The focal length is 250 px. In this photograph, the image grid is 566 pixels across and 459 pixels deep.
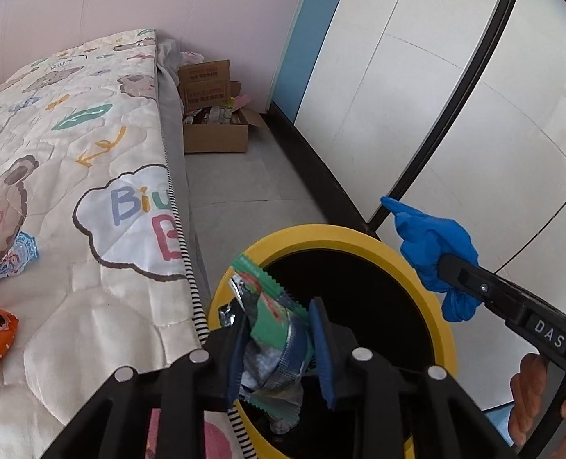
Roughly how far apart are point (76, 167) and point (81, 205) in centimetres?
7.2

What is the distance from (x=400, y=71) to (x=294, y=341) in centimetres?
86.9

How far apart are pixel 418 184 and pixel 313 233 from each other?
1.850 ft

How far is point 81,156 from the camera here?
21.8 cm

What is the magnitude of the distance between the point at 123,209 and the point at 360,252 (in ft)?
0.850

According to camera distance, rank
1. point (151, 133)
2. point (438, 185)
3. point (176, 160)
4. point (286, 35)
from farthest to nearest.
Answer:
point (286, 35)
point (438, 185)
point (176, 160)
point (151, 133)

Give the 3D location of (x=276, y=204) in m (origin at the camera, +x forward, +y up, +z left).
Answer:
(1.135, 0.114, 0.029)

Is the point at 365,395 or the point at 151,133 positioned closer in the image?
the point at 365,395

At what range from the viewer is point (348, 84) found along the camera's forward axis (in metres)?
0.866

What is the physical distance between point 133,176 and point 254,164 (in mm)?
1113

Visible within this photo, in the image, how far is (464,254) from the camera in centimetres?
14.0

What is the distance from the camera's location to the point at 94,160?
220mm

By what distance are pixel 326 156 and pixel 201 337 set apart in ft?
3.396

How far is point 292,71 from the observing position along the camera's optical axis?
48.45 inches

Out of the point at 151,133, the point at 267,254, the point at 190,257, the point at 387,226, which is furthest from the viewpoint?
the point at 387,226

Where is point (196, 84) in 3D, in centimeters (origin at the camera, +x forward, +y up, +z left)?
(105.4, 73.5, 42.5)

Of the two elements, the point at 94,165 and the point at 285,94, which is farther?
the point at 285,94

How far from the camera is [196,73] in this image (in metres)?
1.009

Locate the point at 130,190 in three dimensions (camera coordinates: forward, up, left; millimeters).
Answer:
(207, 40, 144)

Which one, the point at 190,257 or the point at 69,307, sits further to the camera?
the point at 190,257

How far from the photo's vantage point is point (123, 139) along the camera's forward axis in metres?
0.256

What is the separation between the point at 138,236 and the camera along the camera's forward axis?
7.07 inches

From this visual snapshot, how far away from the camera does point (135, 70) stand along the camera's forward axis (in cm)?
45.6
